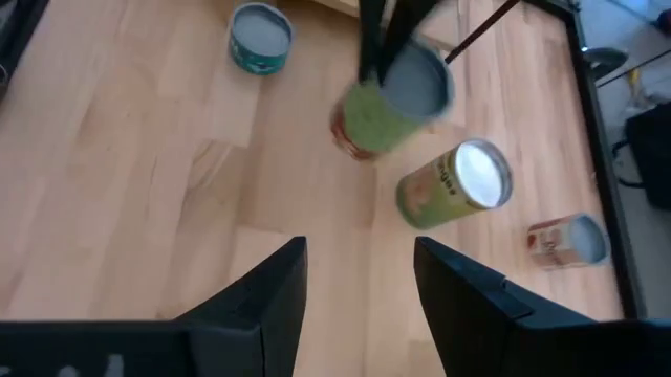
- width (the can near (459, 186)): 0.060 m
- lens-to-can near (459, 186) distance: 0.294 m
- length estimate for the can near (459, 186): 0.115 m
